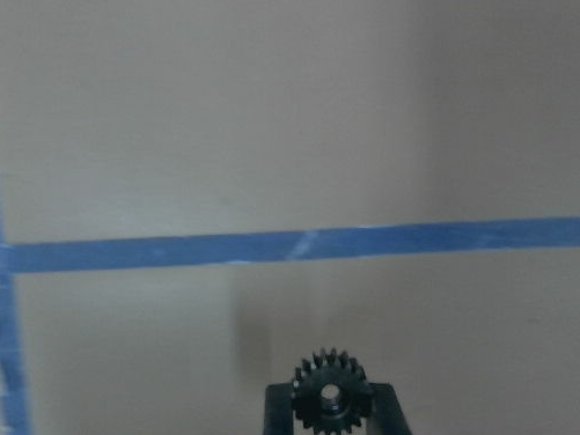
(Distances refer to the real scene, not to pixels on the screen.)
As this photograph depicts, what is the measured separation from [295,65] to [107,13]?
0.207 feet

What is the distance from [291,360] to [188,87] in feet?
0.32

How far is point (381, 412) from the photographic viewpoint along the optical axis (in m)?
0.14

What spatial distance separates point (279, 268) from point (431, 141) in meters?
0.07

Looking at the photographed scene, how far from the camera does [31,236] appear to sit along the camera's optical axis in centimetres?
17.9

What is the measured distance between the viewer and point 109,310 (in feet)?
0.60

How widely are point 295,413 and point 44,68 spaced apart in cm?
13.4

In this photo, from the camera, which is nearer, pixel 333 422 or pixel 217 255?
pixel 333 422

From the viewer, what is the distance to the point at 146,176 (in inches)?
7.03

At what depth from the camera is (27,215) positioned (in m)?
0.18

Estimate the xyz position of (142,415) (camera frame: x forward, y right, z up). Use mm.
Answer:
(185, -51, -69)

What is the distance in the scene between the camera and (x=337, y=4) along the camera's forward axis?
175mm

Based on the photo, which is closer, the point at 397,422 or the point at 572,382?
the point at 397,422

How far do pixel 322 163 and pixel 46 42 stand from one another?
98 millimetres

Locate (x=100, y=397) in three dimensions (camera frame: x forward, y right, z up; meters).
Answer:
(0.185, -0.066, -0.062)

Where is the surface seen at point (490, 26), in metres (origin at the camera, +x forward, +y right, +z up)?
(0.177, 0.065, 0.063)

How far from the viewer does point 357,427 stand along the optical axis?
130 mm

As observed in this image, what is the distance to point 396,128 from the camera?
17.9 centimetres

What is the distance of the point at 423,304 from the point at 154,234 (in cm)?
9.4

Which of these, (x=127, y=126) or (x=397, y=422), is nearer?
(x=397, y=422)

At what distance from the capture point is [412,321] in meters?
0.18
